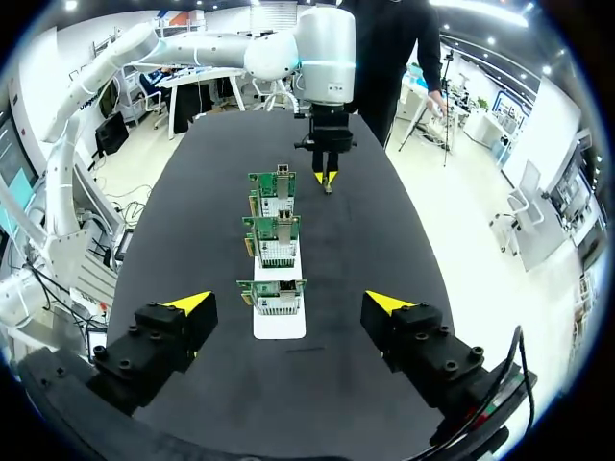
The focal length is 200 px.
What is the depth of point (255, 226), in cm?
23.0
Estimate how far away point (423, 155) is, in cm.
203.4
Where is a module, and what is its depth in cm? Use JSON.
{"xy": [272, 194], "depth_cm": 29.3}
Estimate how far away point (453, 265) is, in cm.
119.1
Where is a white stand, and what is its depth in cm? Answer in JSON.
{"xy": [270, 327], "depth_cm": 28.1}
